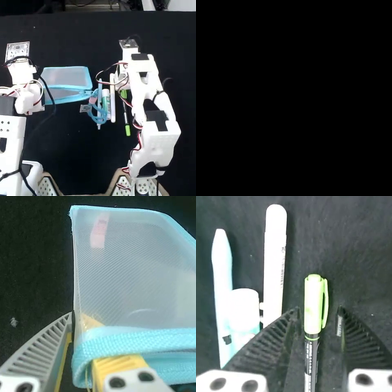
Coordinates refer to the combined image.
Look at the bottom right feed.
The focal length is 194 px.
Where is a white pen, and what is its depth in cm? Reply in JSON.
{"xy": [275, 252], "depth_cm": 11.9}
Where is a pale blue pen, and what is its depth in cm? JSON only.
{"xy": [221, 270], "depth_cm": 12.6}
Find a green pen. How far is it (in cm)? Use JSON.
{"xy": [315, 301], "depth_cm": 12.5}
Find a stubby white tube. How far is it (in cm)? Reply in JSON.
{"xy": [245, 309], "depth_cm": 13.0}
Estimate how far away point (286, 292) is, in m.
0.138
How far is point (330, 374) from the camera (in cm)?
16.6
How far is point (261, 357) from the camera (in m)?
0.090
